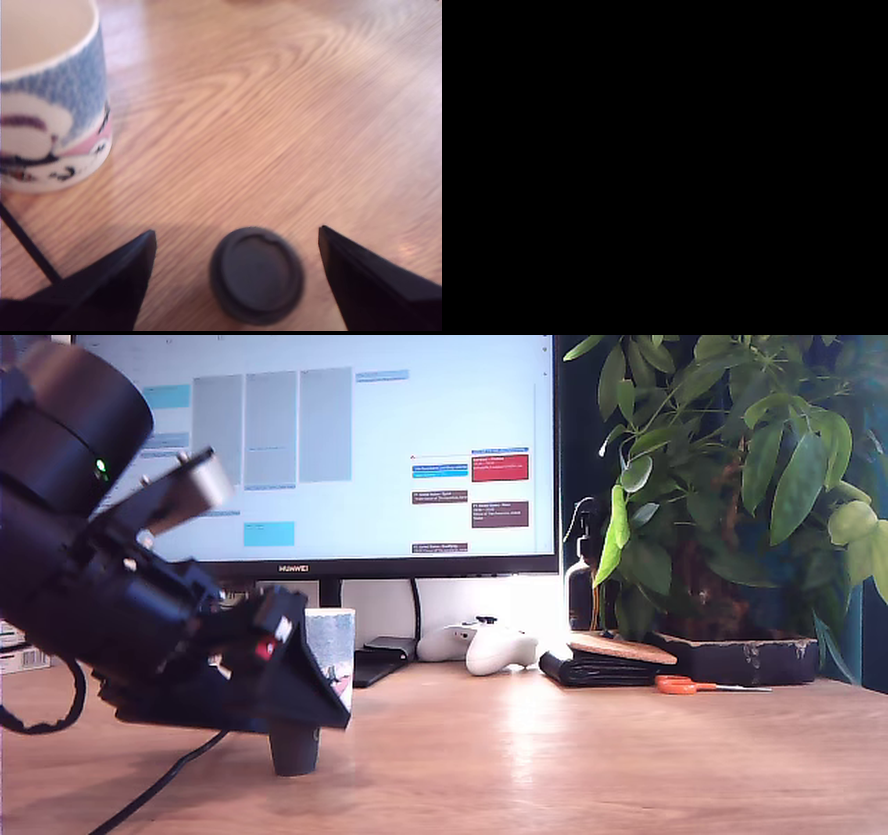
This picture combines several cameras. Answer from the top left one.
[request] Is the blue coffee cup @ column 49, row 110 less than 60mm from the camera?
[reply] nope
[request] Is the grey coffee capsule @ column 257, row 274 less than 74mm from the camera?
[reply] nope
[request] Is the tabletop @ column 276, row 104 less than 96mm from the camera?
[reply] nope
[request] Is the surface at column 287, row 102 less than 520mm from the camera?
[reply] yep
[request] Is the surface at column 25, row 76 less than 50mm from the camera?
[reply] nope
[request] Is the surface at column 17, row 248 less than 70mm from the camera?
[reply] nope
